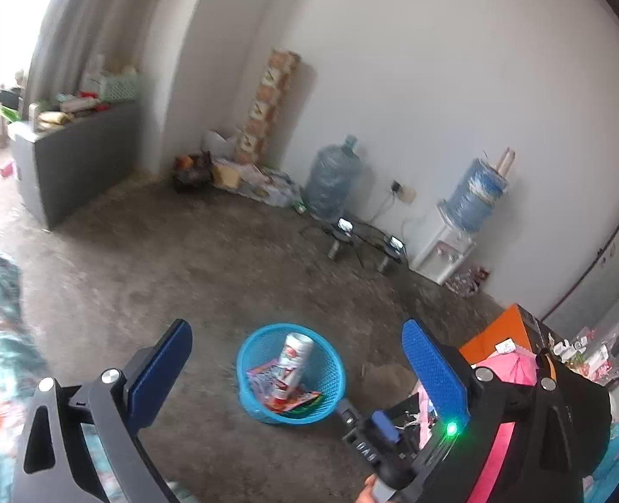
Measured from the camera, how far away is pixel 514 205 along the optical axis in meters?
1.327

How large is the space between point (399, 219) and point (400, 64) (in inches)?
38.58

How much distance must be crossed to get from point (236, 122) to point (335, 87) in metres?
0.694

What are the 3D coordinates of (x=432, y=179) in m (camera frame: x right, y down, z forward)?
(0.760, -0.437, 1.460)

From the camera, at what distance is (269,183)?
1.400m

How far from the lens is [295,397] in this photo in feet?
2.017

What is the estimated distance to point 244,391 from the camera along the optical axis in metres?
0.490

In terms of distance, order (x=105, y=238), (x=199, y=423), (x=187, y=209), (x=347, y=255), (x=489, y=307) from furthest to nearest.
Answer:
(x=489, y=307), (x=347, y=255), (x=187, y=209), (x=105, y=238), (x=199, y=423)

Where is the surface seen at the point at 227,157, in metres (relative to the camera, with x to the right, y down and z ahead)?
(-0.478, -0.556, 1.444)

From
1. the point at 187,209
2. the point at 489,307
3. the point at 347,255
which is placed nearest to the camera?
the point at 187,209

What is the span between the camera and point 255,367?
1.953 feet

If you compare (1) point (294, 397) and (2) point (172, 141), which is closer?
(1) point (294, 397)

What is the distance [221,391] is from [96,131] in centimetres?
111.5

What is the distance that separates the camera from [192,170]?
3.859ft

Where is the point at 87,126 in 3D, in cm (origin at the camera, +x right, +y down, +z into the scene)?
(-88.5, -50.5, 68.6)

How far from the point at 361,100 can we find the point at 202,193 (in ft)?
3.392

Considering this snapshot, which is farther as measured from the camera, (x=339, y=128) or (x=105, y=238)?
(x=339, y=128)

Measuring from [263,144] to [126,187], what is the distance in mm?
813

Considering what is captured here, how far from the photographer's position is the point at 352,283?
3.990 ft

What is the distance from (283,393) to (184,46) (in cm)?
139.1

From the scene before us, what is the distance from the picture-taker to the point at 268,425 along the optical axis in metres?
0.619

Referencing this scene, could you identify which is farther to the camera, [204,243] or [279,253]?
[279,253]

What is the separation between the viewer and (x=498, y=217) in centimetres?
140.0
